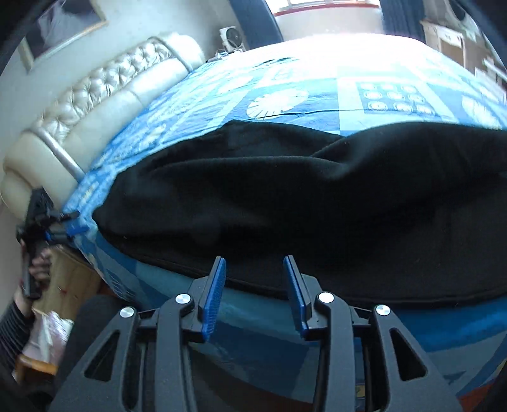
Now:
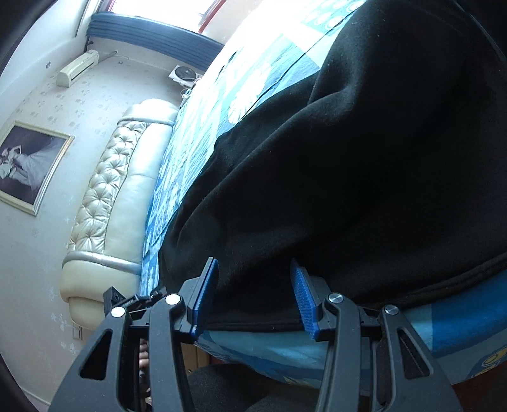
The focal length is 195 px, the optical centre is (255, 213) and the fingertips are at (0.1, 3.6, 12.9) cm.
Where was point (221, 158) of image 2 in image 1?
[226, 138]
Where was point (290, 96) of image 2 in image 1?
[306, 136]
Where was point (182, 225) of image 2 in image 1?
[160, 166]
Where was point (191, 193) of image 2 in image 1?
[184, 146]
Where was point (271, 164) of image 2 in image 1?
[272, 176]
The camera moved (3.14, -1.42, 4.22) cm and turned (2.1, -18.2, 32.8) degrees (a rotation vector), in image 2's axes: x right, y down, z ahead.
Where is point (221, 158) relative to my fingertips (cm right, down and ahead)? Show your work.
In image 1: (226, 138)
Lens distortion: too large to triangulate
Estimated depth ~ 22.9 cm
Right of the camera ~ -4.1 cm
Down from the camera ~ -6.6 cm
From the fingertips = (right, down, depth) - fingertips = (-4.1, -6.6, 22.9) - (0.1, 3.6, 12.9) = (-4.2, -10.2, 10.0) cm
Would the fingertips close on that exact spot? no
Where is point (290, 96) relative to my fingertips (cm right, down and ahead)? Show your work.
In image 1: (306, 136)
Lens distortion: too large to triangulate
Estimated depth ~ 14.5 cm
Right of the camera ~ 3.1 cm
Down from the camera ~ -10.1 cm
From the fingertips = (right, down, depth) - fingertips = (3.1, -10.1, 14.5) - (0.1, 3.6, 12.9) = (3.0, -13.7, 1.6) cm
Would the fingertips close on that exact spot? no
